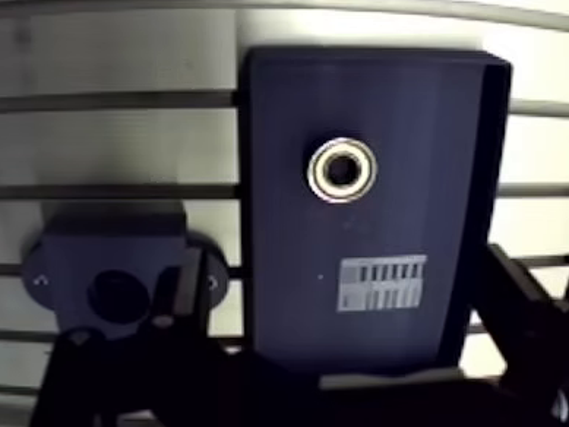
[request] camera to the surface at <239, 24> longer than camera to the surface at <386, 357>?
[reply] no
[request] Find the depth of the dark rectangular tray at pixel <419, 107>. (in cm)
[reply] around 27.6 centimetres
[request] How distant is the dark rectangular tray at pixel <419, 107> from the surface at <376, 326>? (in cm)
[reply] around 13.6 centimetres
